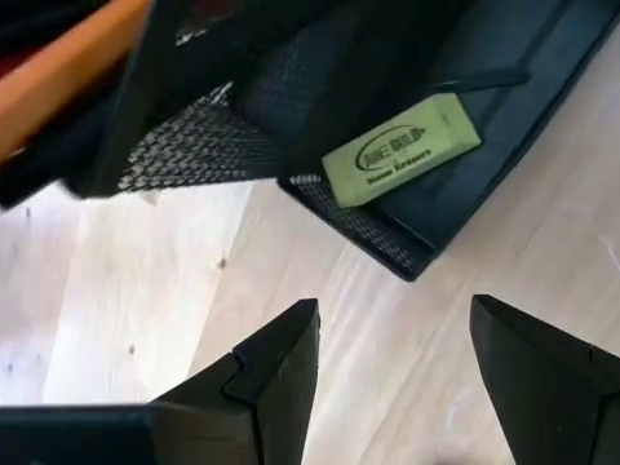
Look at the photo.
Distance of the yellow-green eraser at pixel x=402, y=149 from camera < 20 cm? -> yes
From where this photo was taken, how far away is the surface at x=9, y=283? No need to be exact. -> around 28 cm
Which of the surface at x=97, y=392 and the surface at x=255, y=30 is at the front, depth-wise? -> the surface at x=255, y=30
I want to know how far the surface at x=85, y=187 is from the camera. No need to be exact. -> around 7 cm
Find the distance between the surface at x=602, y=140 and the camera. No need to be exact. -> around 12 cm
How far apart are the yellow-green eraser at pixel x=402, y=149 and the surface at x=607, y=56 in real space, point to point? No need to be exact. -> around 7 cm
Roughly how far is the surface at x=9, y=283 from the surface at x=115, y=399 in the actual scene? No need to be exact. -> around 10 cm
what's the real distance the surface at x=602, y=140 to the surface at x=255, y=30
No need to be exact. -> around 10 cm
